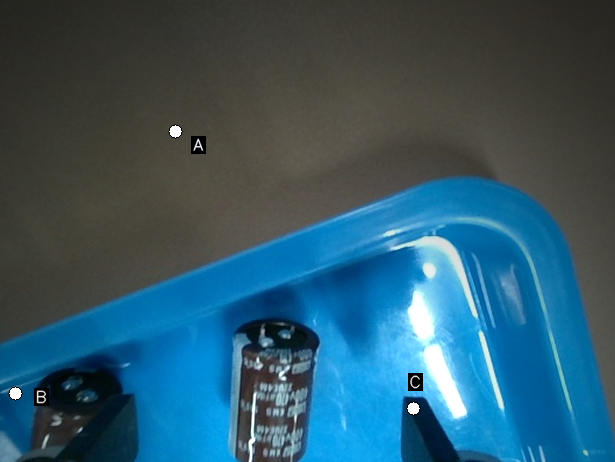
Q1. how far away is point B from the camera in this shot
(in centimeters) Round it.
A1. About 17 centimetres.

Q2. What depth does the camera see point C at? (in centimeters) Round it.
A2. About 14 centimetres.

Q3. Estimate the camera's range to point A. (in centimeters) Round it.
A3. About 16 centimetres.

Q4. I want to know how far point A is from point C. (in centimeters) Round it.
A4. About 12 centimetres.

